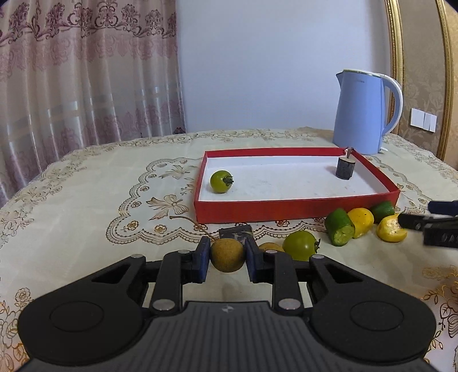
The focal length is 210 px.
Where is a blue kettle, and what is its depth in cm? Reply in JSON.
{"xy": [360, 128], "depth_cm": 47.7}
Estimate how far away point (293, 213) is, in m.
0.263
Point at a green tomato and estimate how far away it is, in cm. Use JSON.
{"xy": [221, 181], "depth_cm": 31.7}
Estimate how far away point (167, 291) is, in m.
0.068
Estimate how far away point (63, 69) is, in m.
0.569
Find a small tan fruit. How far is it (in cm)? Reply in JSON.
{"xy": [228, 252], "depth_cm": 12.6}
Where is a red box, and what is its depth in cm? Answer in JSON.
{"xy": [225, 209], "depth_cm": 25.9}
